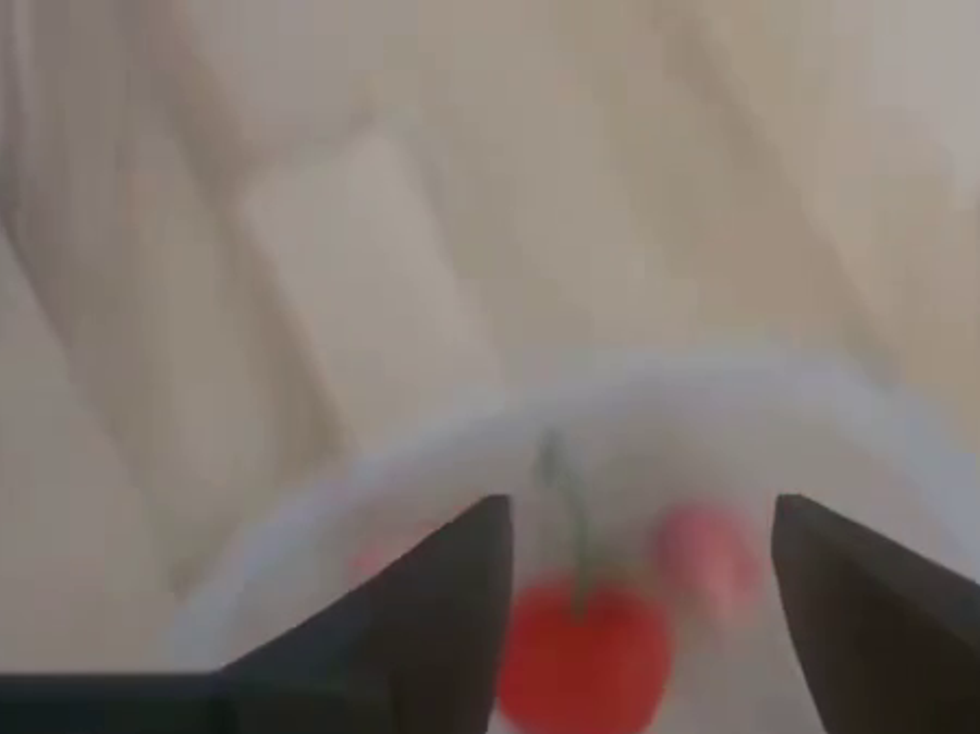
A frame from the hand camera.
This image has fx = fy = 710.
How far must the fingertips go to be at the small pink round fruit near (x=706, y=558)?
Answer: 0.081 metres
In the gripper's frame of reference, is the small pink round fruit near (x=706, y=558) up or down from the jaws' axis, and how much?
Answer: 0.049 metres down
